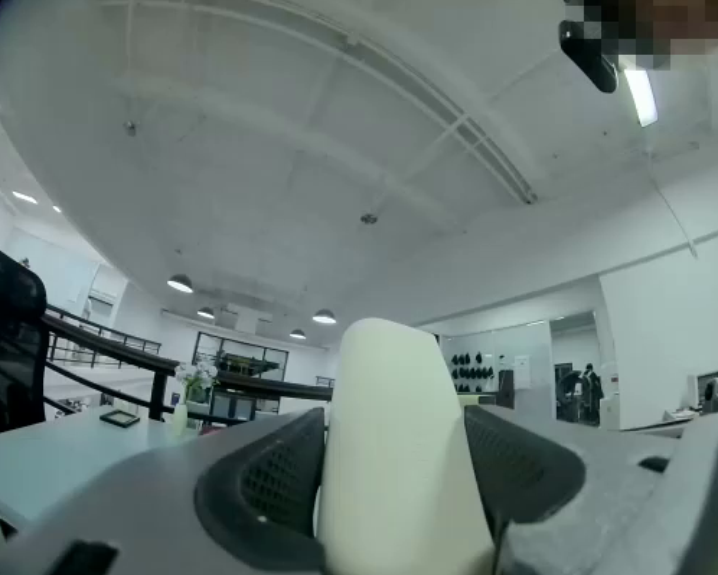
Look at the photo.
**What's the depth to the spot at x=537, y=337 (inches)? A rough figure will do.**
128 in

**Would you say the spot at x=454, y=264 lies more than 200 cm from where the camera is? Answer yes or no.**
Yes

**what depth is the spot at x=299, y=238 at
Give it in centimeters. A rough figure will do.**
400 cm

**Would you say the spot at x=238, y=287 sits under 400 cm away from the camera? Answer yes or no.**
No

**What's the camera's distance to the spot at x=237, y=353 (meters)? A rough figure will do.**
6.44 m

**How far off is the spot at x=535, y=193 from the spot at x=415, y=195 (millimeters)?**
1550 mm

